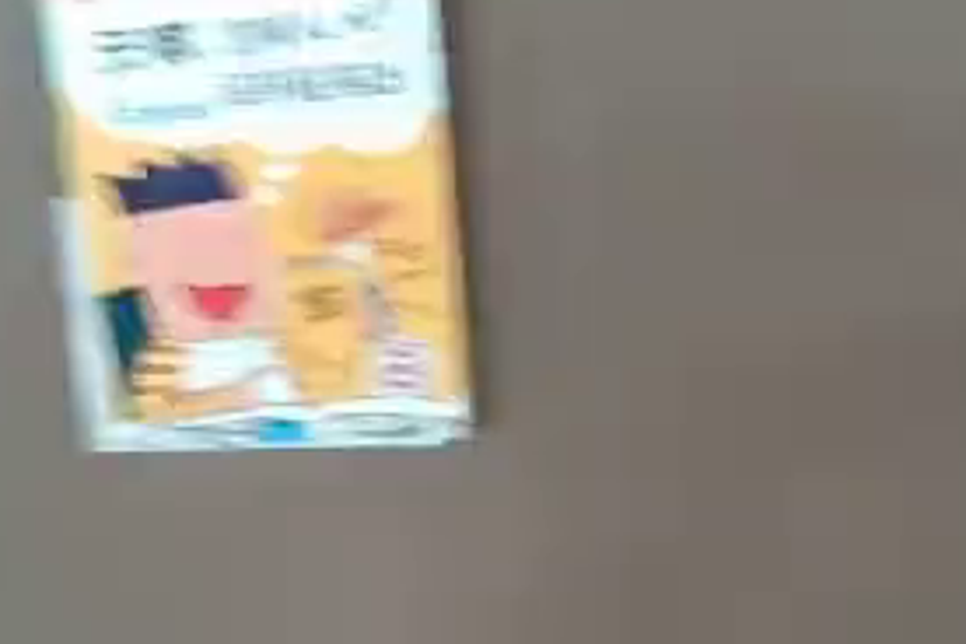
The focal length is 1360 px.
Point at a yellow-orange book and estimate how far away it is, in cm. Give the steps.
Position in the image: (257, 194)
Edges: (57, 214), (455, 181)
Size in the image = √((455 − 57)² + (214 − 181)²) = 399 px
True size ≈ 18.7 cm
Depth = focal length × true size ÷ size in the image = 1360 × 18.7 ÷ 399 = 63.7 cm
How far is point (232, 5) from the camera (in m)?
0.606
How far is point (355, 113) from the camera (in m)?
0.618
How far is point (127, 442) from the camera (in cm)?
66.1
